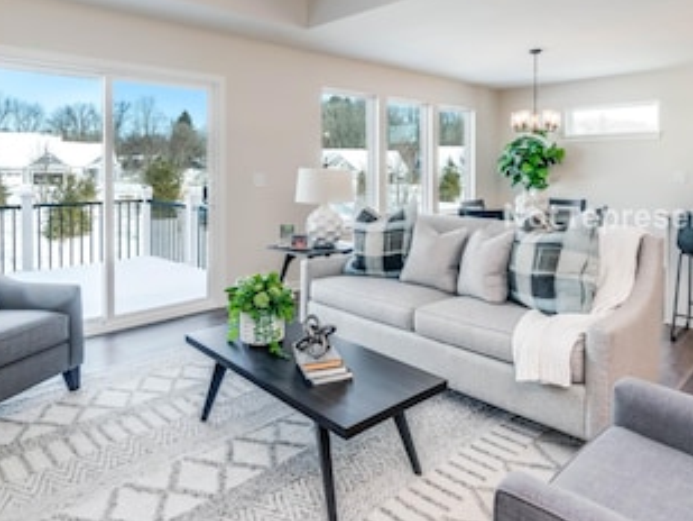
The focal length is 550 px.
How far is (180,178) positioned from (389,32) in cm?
215

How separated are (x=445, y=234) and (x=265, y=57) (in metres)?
2.54

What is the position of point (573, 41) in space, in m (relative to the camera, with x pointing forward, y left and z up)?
(4.79, -2.10, 2.03)

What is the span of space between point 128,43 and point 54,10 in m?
0.52

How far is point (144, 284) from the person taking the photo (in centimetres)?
457

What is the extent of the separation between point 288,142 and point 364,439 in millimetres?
3268

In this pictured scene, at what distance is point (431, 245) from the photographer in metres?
3.50

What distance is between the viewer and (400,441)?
2525 millimetres

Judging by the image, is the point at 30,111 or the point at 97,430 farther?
the point at 30,111

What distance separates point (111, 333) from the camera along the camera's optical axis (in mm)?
4139

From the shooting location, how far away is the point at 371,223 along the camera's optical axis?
385 cm

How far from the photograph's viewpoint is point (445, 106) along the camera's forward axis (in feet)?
22.4

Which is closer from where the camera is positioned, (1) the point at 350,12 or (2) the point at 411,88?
(1) the point at 350,12

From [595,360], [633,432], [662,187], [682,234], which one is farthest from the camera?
[662,187]

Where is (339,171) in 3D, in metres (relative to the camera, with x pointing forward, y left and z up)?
(4.40, 0.04, 0.74)

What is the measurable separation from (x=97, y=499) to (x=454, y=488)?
1320mm

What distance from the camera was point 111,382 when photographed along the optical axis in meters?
3.18

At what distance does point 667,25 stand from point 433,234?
9.16 ft

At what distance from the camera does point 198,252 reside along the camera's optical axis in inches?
190

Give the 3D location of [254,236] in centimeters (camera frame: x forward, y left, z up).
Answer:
(500, 81, 25)

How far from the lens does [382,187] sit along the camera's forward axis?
624cm

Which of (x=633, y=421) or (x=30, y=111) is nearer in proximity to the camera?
(x=633, y=421)

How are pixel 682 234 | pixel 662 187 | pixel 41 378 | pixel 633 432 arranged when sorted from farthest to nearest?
pixel 662 187 > pixel 682 234 > pixel 41 378 > pixel 633 432
